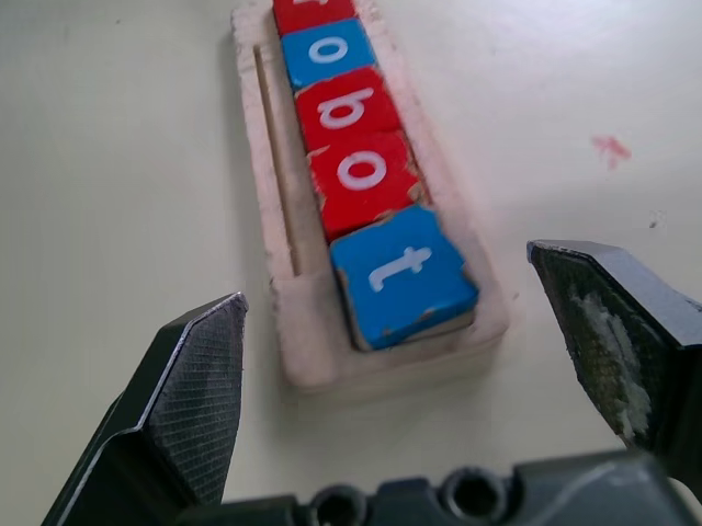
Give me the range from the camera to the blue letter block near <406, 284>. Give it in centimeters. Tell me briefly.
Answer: Looking through the camera, the blue letter block near <406, 284> is about 11.2 cm away.
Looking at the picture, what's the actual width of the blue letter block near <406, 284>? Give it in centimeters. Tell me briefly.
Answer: The estimated width of the blue letter block near <406, 284> is 3.2 cm.
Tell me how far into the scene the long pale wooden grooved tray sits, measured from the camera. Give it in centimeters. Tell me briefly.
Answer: Looking through the camera, the long pale wooden grooved tray is about 10.6 cm away.
